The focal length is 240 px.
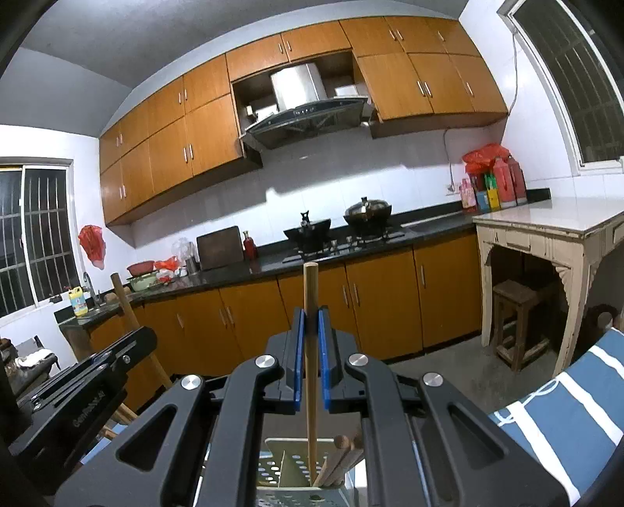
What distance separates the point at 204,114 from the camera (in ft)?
4.63

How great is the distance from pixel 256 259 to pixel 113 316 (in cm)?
116.6

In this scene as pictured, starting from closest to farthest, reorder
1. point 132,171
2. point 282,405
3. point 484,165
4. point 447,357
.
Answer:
point 282,405 < point 447,357 < point 484,165 < point 132,171

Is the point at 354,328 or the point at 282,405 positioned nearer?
the point at 282,405

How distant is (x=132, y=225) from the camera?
2.05 m

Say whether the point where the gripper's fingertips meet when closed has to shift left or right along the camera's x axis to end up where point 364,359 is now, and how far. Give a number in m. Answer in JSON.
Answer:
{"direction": "right", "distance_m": 0.017}

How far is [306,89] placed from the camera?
1365 millimetres

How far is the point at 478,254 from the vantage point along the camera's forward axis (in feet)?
3.74

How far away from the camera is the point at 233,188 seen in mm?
1853

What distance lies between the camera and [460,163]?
5.198 ft

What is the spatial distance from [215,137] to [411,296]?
5.276 ft

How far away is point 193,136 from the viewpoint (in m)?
1.45

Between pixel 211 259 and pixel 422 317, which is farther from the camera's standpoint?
pixel 211 259

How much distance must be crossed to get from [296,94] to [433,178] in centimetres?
118.9

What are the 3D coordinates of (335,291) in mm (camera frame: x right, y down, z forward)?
(131, 207, 1287)

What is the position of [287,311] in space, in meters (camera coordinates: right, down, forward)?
(-0.136, 0.330, 1.338)

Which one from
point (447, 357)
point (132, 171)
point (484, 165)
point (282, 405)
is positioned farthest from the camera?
point (132, 171)

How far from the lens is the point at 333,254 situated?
1.28 meters

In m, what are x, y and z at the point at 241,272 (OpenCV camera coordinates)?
(-0.431, 0.119, 1.449)

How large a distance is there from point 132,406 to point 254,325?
3.637 ft

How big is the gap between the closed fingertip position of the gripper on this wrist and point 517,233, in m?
1.03

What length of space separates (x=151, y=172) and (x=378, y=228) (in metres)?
1.77

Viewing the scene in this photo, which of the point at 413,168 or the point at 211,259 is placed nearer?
the point at 413,168

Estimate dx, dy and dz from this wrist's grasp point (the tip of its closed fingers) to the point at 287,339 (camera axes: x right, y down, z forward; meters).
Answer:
(-0.011, -0.001, -0.034)

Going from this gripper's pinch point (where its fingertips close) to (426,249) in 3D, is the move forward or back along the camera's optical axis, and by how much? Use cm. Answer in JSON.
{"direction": "forward", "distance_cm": 105.7}

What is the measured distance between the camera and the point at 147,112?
1459 millimetres

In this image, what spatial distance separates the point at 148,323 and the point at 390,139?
235.3cm
